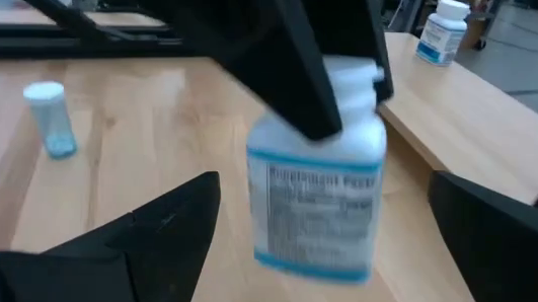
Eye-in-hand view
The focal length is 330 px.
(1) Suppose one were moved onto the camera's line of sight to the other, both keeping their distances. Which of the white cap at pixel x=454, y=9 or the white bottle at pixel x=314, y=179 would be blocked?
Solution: The white cap
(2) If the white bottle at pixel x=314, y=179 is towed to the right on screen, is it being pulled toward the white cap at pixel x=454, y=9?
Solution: Yes
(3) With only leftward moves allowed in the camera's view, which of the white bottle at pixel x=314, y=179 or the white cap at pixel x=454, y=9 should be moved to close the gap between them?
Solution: The white cap
